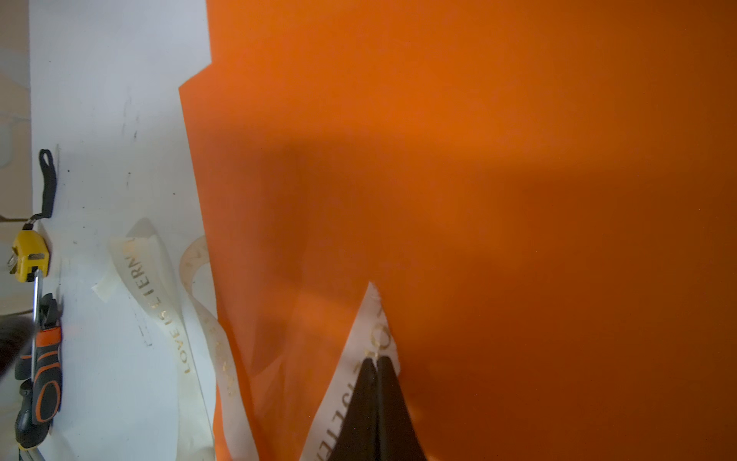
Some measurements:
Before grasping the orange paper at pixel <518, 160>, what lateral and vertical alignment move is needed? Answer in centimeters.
4.3 cm right / 6.9 cm up
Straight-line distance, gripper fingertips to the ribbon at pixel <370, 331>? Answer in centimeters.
1.8 cm
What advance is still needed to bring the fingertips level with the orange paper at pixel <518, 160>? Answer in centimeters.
1.4 cm
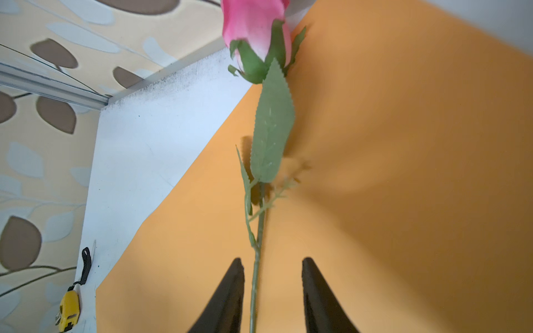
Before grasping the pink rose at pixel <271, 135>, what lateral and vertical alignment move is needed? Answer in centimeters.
0.1 cm right / 4.9 cm up
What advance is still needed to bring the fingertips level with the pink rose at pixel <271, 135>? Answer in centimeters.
5.0 cm
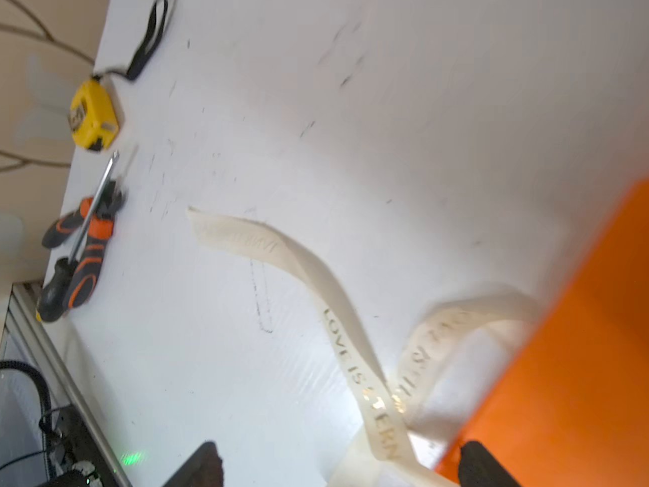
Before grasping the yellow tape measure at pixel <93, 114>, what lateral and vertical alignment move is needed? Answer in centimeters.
24.2 cm left / 6.5 cm up
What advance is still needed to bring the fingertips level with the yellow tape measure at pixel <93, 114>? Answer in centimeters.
30.5 cm
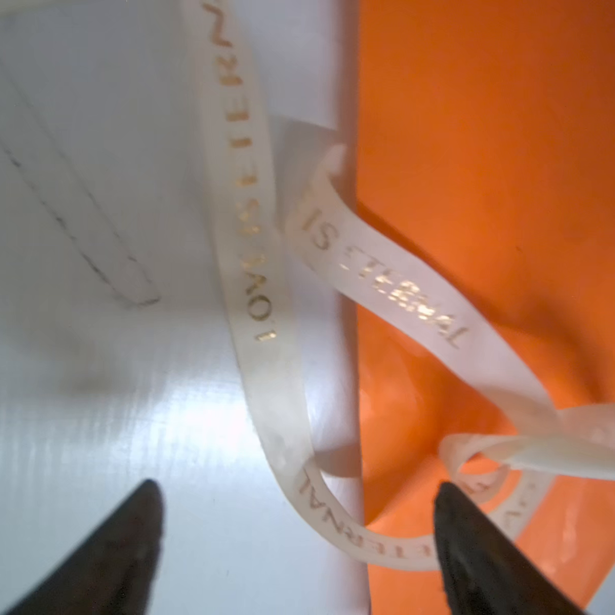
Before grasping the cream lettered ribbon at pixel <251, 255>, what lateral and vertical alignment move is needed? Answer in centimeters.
1.6 cm left / 4.7 cm up
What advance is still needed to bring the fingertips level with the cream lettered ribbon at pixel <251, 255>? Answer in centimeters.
6.1 cm
